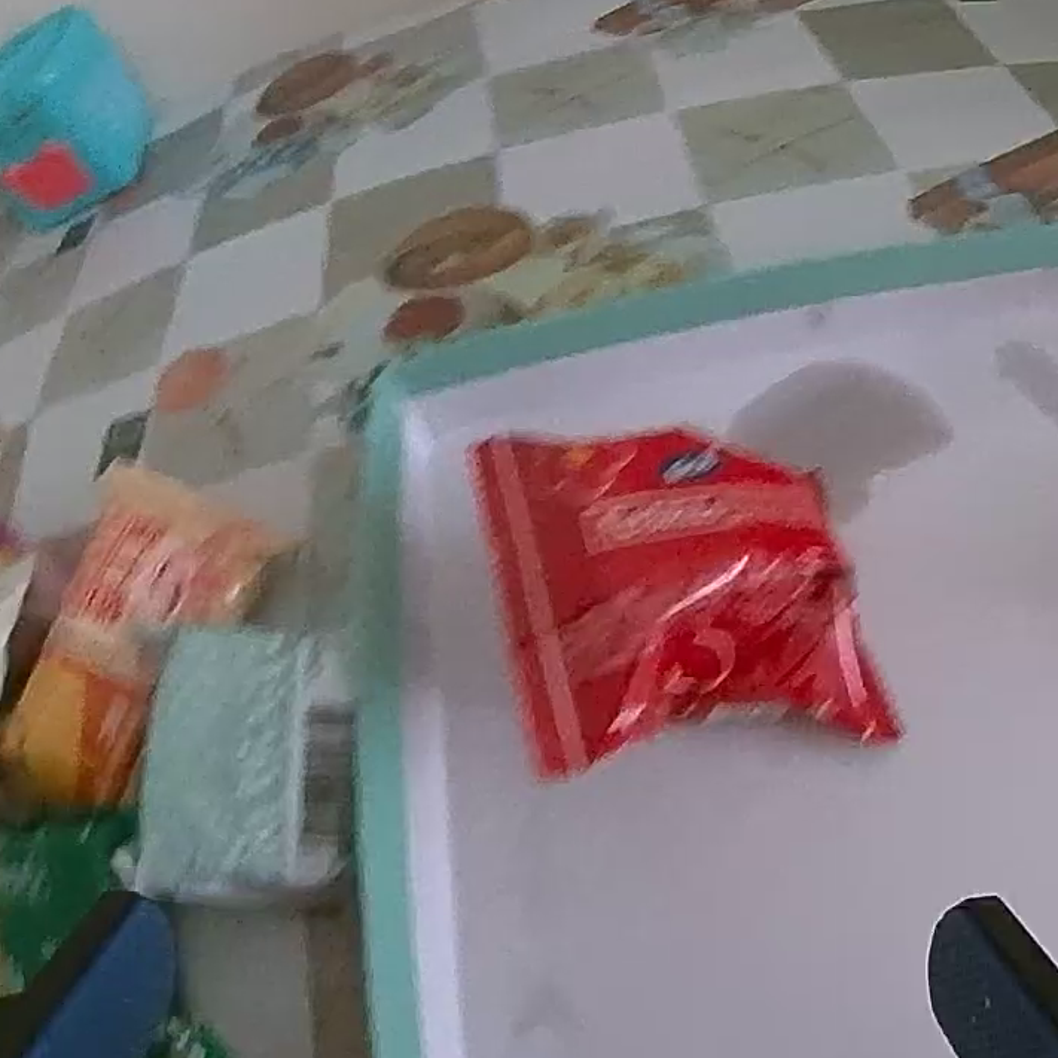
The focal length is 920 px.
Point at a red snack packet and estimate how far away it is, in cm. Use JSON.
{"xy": [671, 572], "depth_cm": 16.5}
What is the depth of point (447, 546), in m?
0.237
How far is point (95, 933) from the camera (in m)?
0.089
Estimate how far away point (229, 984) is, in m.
0.207
